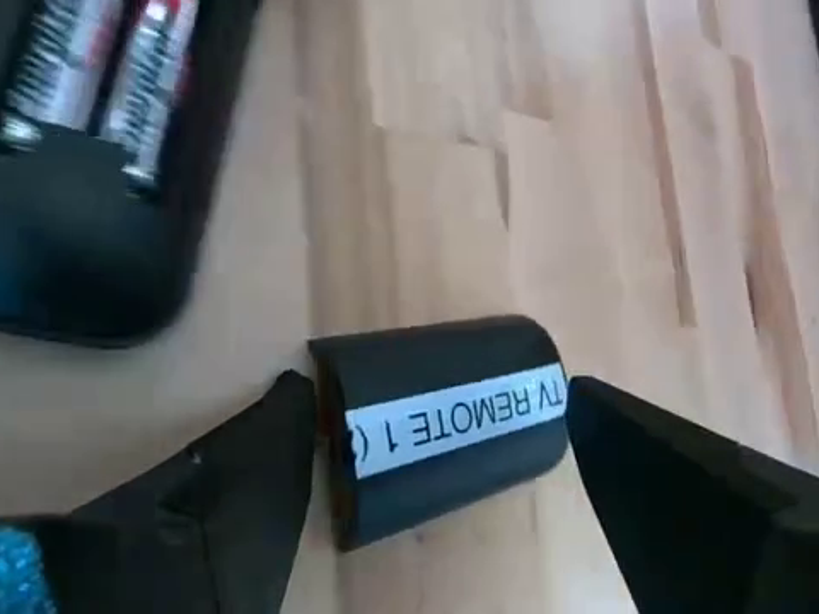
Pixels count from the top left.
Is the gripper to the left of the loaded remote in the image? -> No.
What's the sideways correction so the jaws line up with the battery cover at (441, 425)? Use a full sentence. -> Relative to the jaws, the side-to-side position of the battery cover is 0.2 centimeters to the left.
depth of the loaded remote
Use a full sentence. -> In this image, the depth of the loaded remote is roughly 7.6 centimeters.
